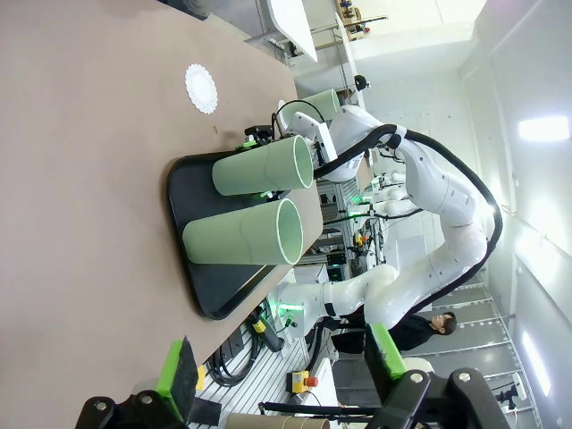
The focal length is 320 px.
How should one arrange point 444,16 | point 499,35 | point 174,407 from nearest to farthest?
point 174,407
point 499,35
point 444,16

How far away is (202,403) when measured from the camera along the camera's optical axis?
0.62m

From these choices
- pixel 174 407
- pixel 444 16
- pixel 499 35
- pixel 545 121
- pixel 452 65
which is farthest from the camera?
pixel 452 65

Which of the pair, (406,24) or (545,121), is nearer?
(545,121)

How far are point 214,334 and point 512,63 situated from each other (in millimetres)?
4069

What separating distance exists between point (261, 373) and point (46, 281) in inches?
30.60

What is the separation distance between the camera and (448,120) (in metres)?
4.10

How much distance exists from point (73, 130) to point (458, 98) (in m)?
4.96

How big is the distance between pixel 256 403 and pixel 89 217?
775 millimetres

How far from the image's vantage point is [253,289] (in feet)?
2.02

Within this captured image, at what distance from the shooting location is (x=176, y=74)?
18.66 inches

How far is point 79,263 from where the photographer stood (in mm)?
291

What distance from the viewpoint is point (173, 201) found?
44.5cm

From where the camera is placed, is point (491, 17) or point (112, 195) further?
point (491, 17)

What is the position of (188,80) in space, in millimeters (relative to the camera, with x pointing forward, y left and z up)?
(505, 159, 241)

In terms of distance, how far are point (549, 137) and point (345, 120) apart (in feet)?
10.22

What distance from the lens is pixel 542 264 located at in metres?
2.72

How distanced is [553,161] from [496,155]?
1.33 m

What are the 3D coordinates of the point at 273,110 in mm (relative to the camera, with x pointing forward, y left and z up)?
(879, 19, 314)

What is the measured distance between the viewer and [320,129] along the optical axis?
23.85 inches

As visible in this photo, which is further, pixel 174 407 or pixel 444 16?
pixel 444 16

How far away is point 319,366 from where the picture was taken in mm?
1161

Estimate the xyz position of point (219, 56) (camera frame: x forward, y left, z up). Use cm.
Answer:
(61.2, 12.8, 34.5)
